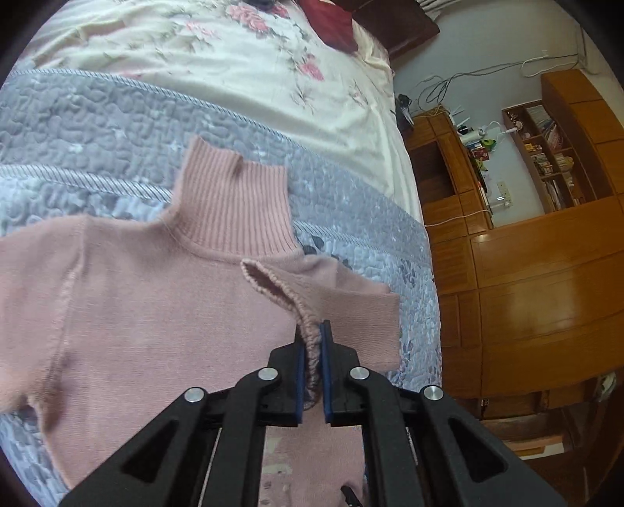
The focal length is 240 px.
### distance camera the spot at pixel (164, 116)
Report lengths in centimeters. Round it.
I'd say 22 cm.

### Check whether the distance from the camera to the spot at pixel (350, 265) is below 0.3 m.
no

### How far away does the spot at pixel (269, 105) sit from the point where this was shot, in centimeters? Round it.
Roughly 34 cm from the viewpoint.

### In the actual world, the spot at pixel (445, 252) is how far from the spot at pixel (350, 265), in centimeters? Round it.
I'd say 145 cm.

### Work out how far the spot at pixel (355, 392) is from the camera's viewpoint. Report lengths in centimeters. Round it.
Close to 7 cm.

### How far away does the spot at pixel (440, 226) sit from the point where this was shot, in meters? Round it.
It's about 1.57 m away.

